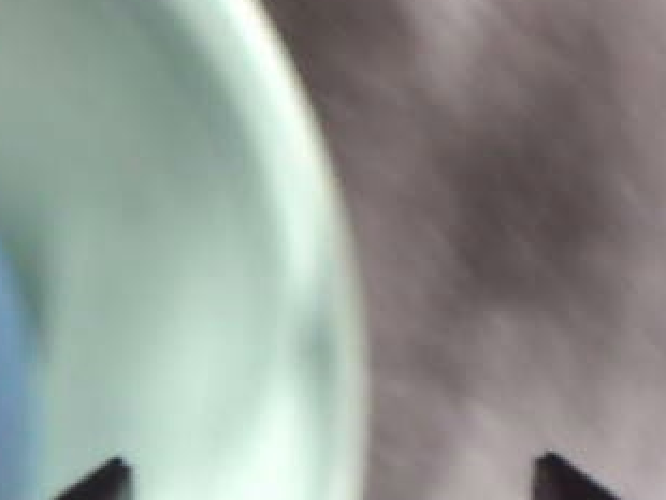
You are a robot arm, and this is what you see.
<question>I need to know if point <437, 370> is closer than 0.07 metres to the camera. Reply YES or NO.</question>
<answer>NO</answer>
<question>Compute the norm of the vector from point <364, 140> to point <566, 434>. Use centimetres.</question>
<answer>5.6 centimetres</answer>
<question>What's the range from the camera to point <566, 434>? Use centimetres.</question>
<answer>15.0 centimetres</answer>
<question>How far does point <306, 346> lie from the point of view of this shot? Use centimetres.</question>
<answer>14.3 centimetres</answer>
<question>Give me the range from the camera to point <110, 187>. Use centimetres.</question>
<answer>16.4 centimetres</answer>
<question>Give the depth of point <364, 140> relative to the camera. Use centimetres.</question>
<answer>15.3 centimetres</answer>
